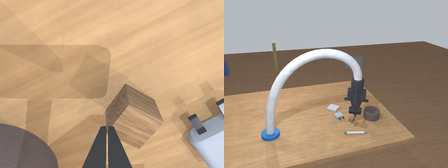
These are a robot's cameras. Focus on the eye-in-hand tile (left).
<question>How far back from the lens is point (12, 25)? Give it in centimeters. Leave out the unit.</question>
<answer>11.3</answer>
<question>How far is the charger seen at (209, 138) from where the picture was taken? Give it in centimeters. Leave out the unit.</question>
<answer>13.5</answer>
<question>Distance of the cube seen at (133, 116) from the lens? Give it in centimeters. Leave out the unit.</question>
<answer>11.4</answer>
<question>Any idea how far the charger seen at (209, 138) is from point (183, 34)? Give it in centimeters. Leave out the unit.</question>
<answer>7.8</answer>
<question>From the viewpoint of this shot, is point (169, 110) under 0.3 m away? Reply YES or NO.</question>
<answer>YES</answer>
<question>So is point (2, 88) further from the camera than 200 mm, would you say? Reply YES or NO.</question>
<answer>NO</answer>
